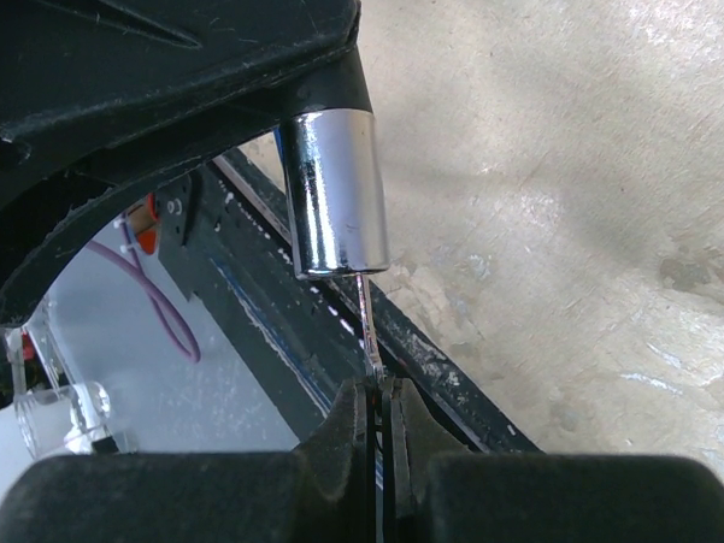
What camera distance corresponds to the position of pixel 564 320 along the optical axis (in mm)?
212

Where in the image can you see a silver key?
(368,328)

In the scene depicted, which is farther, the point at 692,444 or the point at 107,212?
the point at 692,444

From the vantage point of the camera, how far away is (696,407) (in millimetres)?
180

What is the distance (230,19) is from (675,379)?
0.606 ft

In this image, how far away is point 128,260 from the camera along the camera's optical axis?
560mm

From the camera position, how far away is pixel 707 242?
0.548ft

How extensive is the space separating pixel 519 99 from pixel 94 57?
0.155 meters

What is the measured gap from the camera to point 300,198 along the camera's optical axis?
5.06 inches

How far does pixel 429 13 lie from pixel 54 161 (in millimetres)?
178

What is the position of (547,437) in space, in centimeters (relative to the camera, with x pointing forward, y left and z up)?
(23.0, -8.3, -7.5)

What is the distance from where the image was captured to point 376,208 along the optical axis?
129 mm

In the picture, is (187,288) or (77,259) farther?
(77,259)

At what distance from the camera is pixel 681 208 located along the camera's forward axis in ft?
0.563

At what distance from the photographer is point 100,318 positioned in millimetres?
677

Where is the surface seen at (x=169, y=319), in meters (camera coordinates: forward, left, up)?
(0.510, 0.184, -0.046)

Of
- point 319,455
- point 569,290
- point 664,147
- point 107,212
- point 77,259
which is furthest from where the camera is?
point 77,259
